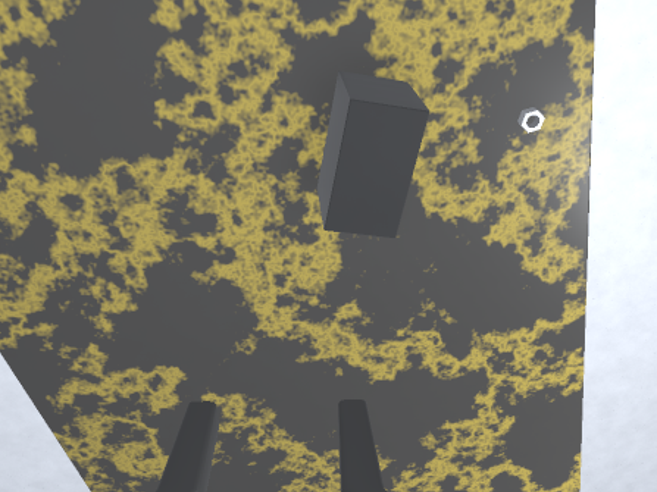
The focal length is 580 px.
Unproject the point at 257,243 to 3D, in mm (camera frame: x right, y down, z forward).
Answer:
(-59, -2, 487)

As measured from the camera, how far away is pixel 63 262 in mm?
480

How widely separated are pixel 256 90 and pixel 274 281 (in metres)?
0.168

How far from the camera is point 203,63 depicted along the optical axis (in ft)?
1.339

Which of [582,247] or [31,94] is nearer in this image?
[31,94]

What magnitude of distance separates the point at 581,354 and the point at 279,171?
0.362 m

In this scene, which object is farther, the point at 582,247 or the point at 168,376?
the point at 168,376

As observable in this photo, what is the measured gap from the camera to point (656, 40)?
116.6 cm

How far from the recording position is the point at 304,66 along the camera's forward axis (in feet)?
1.363

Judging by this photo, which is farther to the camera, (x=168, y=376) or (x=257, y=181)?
(x=168, y=376)

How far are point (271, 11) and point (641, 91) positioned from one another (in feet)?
3.599

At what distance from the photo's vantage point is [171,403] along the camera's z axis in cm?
57.0

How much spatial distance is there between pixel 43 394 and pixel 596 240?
1263mm

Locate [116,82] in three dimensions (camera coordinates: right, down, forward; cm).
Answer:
(-15.0, -11.5, 41.0)

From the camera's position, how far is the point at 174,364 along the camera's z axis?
0.546 meters

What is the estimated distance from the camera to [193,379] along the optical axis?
557mm

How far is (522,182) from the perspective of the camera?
1.572 ft

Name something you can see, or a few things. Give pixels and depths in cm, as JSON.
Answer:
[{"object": "nut", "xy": [534, 124], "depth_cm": 44.9}, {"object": "box", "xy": [369, 154], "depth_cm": 37.8}]
